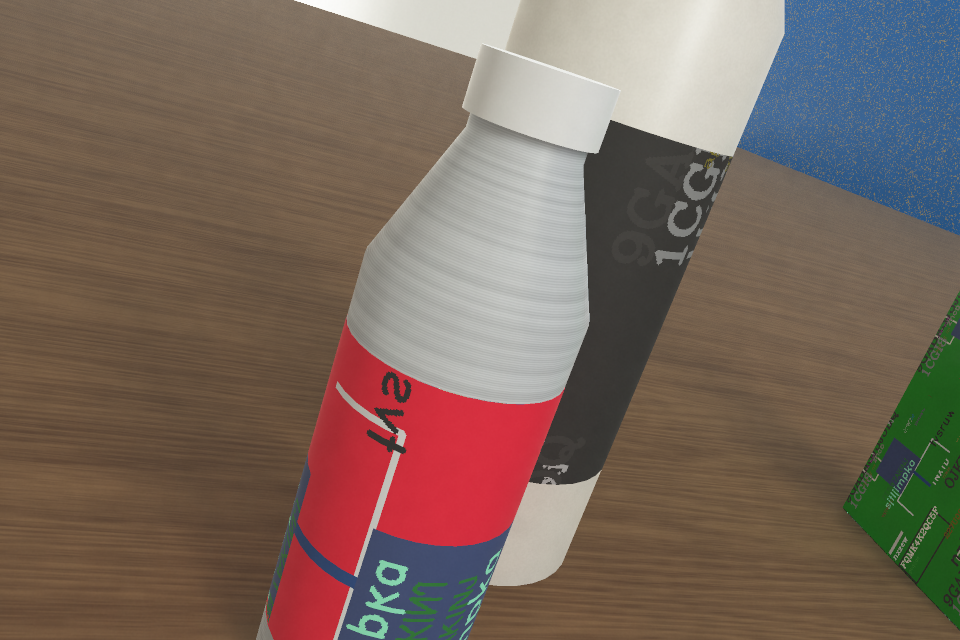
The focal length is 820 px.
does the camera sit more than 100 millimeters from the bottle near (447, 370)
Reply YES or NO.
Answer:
YES
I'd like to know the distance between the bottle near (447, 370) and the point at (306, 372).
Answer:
217 millimeters
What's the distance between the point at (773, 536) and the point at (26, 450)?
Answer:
295 millimeters
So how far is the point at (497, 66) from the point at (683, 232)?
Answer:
100 millimeters
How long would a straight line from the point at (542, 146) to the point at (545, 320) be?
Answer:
34 millimeters
